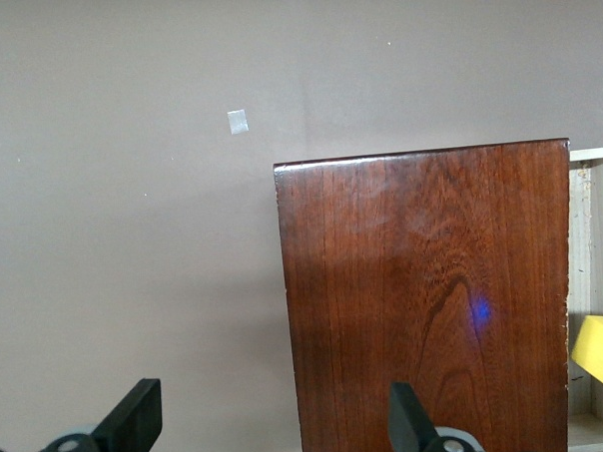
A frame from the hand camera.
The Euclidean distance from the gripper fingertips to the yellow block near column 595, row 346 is 400 mm.
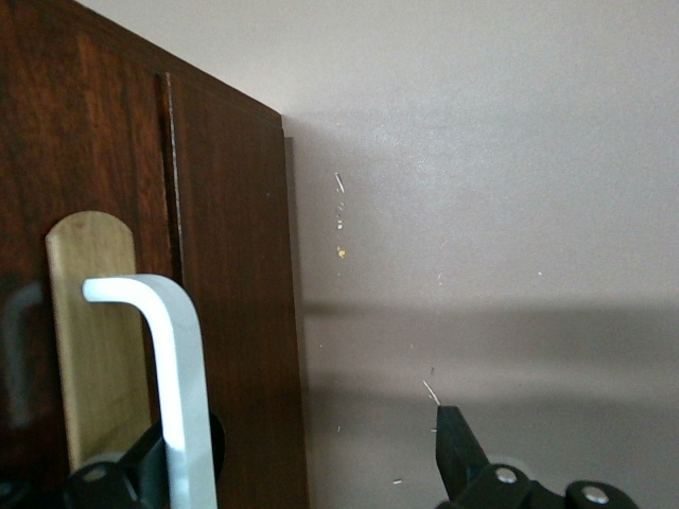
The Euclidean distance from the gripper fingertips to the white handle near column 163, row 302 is 79 mm.
